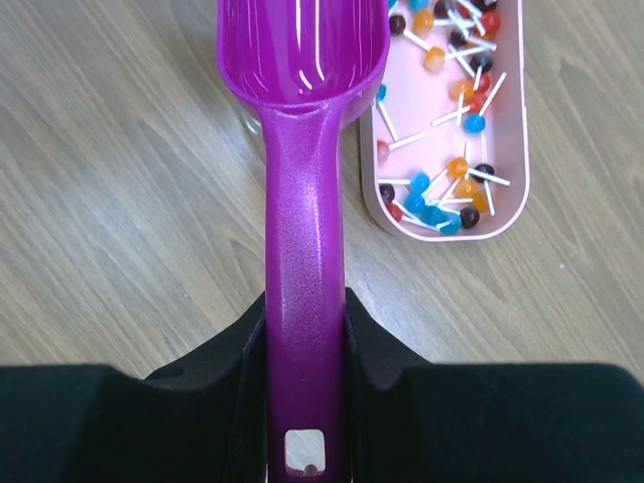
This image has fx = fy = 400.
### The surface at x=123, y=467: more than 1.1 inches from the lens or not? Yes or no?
Yes.

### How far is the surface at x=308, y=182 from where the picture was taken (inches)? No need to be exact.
4

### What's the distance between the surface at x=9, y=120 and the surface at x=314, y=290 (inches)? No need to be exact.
10

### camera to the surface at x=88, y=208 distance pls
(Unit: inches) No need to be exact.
10

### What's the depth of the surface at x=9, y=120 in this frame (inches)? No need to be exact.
10

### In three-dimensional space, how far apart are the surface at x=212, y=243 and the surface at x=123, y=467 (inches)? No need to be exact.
9

